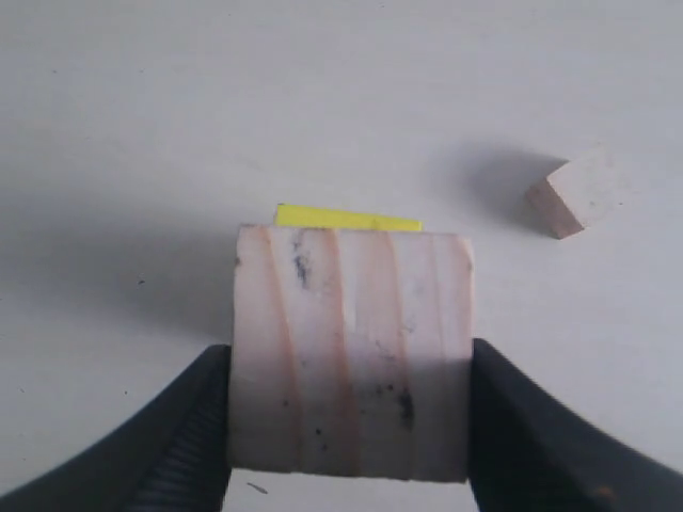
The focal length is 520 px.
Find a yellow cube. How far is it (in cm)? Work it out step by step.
Position in the image: (346, 220)
Endpoints: (276, 214), (422, 226)
Size in the image = √((422 − 276)² + (226 − 214)²) = 146 px
True size ≈ 5.9 cm
Depth = focal length × true size ÷ size in the image = 520 × 5.9 ÷ 146 = 21.0 cm
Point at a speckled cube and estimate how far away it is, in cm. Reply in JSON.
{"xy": [352, 357], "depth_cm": 10.3}
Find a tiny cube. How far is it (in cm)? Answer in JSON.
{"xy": [573, 196], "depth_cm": 31.5}
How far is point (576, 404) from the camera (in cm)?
33.1
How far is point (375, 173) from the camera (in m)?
0.362
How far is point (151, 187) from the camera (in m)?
0.365
